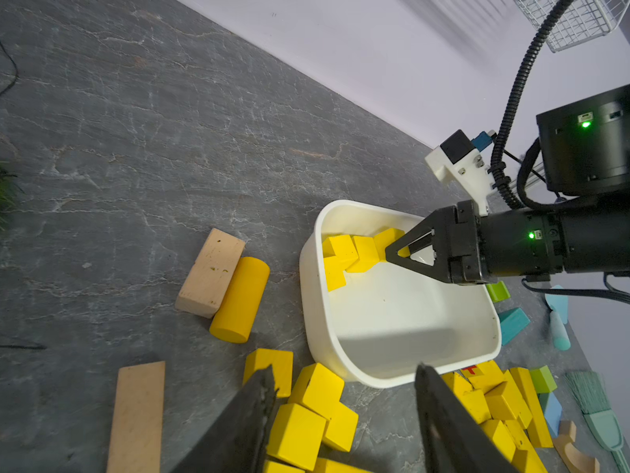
The depth of the surface at 149,19 exceeds that of the surface at 501,407 by 5 cm.
The surface at 179,255 is at a depth of 24 cm.
The depth at the surface at 300,371 is 24 cm.
Between the surface at 175,274 and the surface at 628,380, the one lying at greater depth is the surface at 628,380.
The range from the camera to the surface at 558,299 is 55 cm.
The distance separating the surface at 179,255 and the surface at 628,380 is roughly 83 cm.
